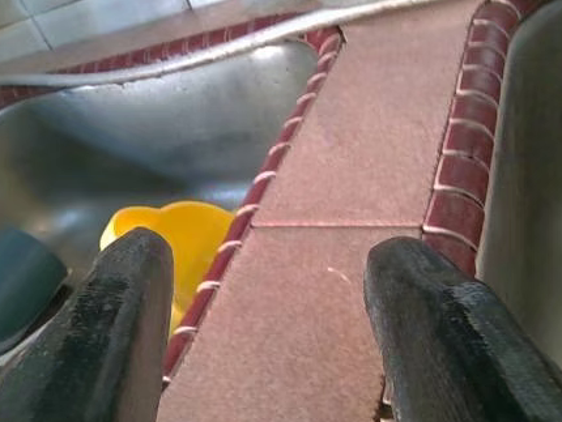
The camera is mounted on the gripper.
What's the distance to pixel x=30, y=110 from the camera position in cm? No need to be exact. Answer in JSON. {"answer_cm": 49}
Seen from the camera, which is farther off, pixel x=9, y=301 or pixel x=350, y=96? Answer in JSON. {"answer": "pixel x=9, y=301"}
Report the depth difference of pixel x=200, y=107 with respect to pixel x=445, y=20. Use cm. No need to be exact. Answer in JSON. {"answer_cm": 14}
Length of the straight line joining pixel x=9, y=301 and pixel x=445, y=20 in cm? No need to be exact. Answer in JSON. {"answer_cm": 38}
